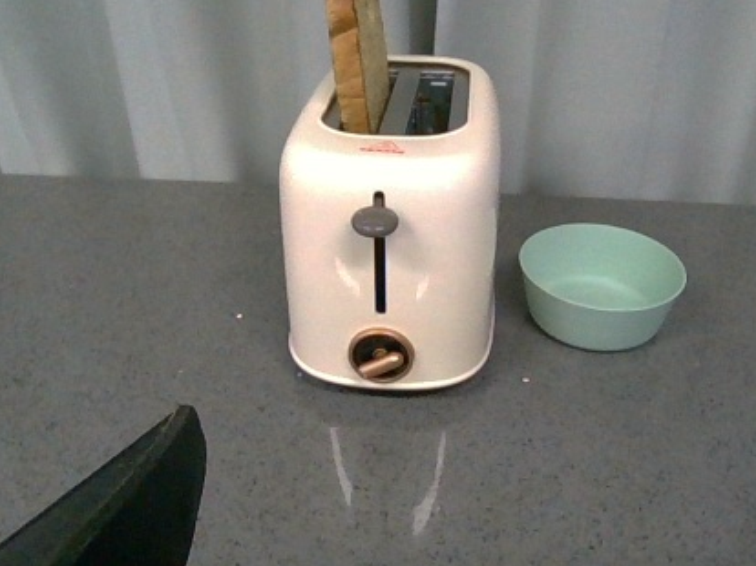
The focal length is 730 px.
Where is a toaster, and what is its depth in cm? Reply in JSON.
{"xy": [389, 210], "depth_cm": 37.8}
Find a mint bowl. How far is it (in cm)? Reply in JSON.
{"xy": [603, 283], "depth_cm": 58.4}
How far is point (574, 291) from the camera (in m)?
0.577
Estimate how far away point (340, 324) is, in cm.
42.9
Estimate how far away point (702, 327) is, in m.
0.548
